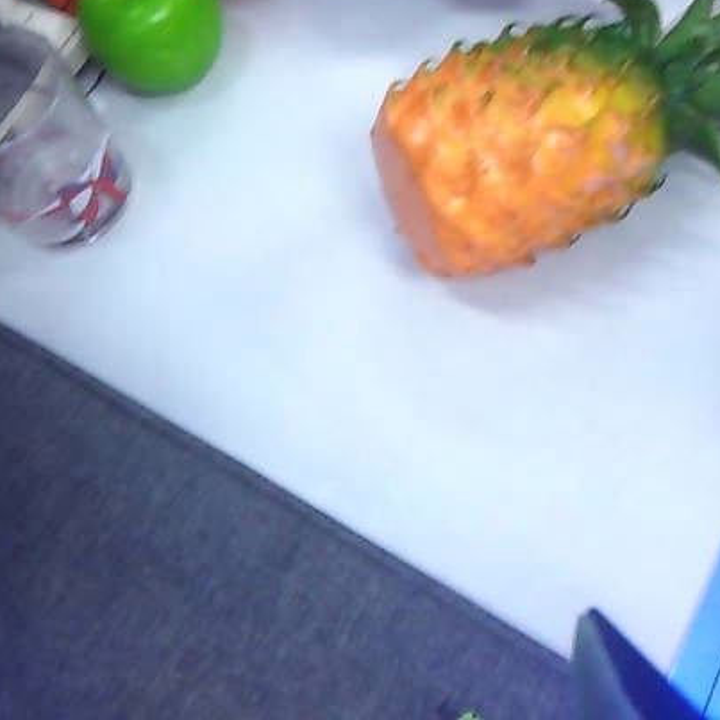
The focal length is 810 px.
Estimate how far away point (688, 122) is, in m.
0.367
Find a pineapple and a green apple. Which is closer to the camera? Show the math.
Pineapple: at (527, 140), depth ≈ 31.9 cm
Green apple: at (145, 0), depth ≈ 44.1 cm
Compare the depths: 31.9 < 44.1
Closer: pineapple
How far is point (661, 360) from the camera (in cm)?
36.4
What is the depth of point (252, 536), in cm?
33.7
